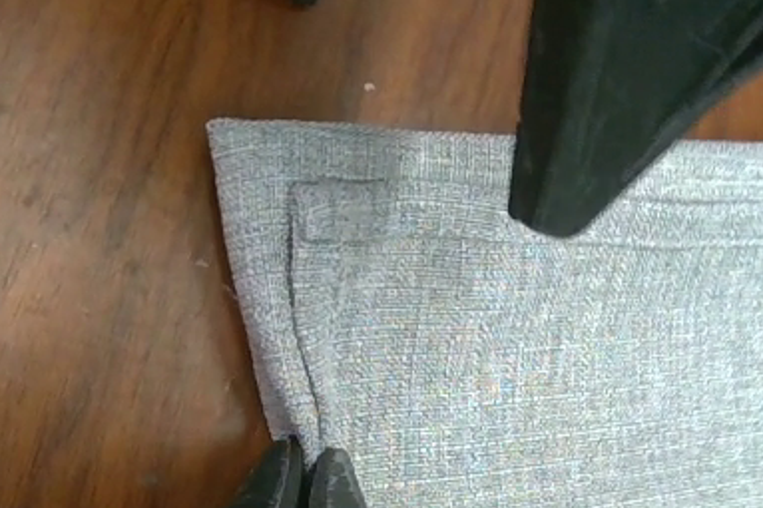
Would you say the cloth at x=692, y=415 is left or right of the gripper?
Right, no doubt.

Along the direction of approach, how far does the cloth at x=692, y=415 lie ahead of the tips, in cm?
2.7 centimeters ahead.

